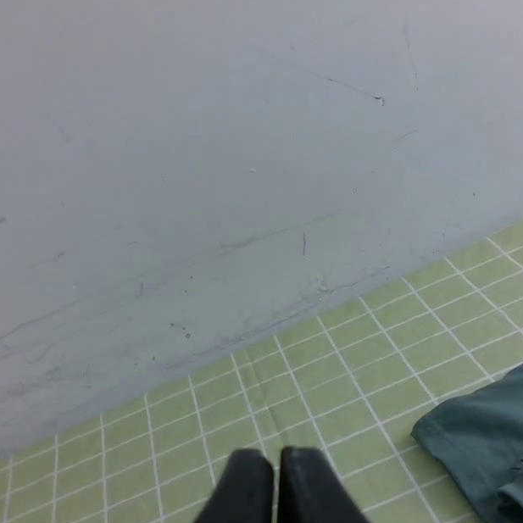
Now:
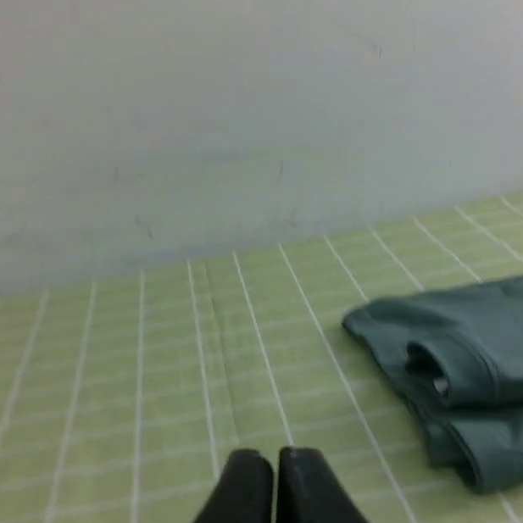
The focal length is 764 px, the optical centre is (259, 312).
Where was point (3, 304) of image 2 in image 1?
[64, 444]
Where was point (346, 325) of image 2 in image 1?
[418, 439]
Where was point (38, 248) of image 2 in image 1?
[83, 379]
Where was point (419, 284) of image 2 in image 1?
[477, 363]
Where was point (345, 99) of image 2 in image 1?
[358, 168]
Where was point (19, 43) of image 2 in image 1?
[21, 204]
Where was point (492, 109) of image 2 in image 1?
[509, 138]
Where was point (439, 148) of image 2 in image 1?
[462, 188]
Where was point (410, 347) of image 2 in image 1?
[500, 495]
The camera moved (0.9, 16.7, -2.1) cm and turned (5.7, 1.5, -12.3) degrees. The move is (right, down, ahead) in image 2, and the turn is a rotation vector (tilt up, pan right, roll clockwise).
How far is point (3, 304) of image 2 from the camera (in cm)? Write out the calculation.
In image 1: (64, 444)
Lens distortion: small
With the camera's turn undone = (64, 444) rotated by (-5.7, -1.5, 12.3) degrees = (6, 476)
Parallax in y = 476 - 304 = 172 px
Pixels from centre = 476 - 312 = 164 px
Depth = (focal length × move down - pixels from centre × move ahead) / parallax = (764 × 16.7 - 164 × (-2.1)) / 172 = (12758.8 - (-344.4)) / 172 = 13103.2 / 172 = 76.2 cm
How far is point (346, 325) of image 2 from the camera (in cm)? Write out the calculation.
In image 1: (418, 439)
Lens distortion: small
With the camera's turn undone = (418, 439) rotated by (-5.7, -1.5, 12.3) degrees = (361, 547)
Parallax in y = 547 - 325 = 222 px
Pixels from centre = 547 - 312 = 235 px
Depth = (focal length × move down - pixels from centre × move ahead) / parallax = (764 × 16.7 - 235 × (-2.1)) / 222 = (12758.8 - (-493.5)) / 222 = 13252.3 / 222 = 59.7 cm
